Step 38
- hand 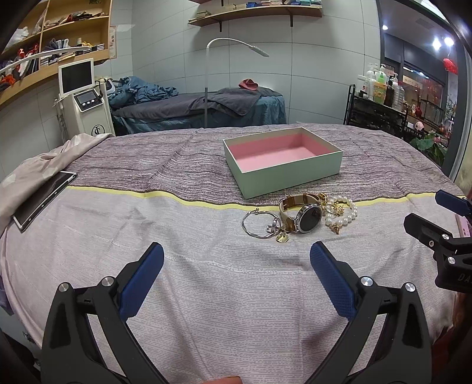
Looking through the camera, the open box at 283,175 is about 28.0 cm away.
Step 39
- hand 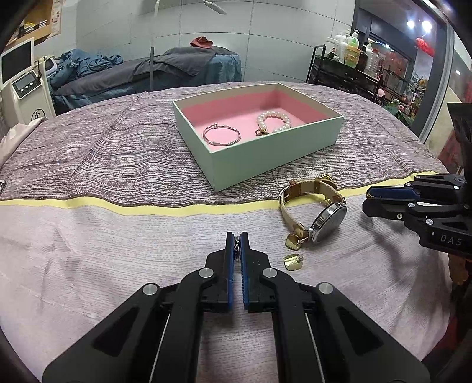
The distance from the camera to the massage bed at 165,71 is 65.9 cm.
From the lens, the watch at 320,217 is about 12.3 cm away.
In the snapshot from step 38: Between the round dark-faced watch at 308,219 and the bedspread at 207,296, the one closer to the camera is the bedspread.
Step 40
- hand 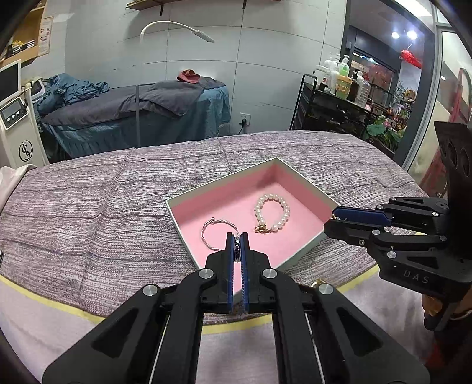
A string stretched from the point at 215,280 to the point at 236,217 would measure 19.4 cm.
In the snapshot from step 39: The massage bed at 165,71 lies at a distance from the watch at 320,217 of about 87.1 cm.
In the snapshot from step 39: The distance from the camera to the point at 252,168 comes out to 18.3 cm.
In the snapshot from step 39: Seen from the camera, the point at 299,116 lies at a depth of 28.4 cm.
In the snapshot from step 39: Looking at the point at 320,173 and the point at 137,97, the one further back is the point at 137,97.
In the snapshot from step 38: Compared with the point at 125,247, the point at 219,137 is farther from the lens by 30.9 cm.
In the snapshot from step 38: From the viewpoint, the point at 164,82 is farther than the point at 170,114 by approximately 73.7 cm.
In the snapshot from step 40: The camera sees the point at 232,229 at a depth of 25.5 cm.
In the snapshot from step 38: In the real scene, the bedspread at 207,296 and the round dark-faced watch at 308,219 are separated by 14.7 cm, point to point.
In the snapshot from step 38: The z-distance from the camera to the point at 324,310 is 12.8 cm.
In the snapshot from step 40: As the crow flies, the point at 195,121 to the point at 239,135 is 42.8 cm.
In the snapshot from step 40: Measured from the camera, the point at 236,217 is 27.1 cm away.
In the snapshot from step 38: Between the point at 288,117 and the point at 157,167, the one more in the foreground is the point at 157,167.
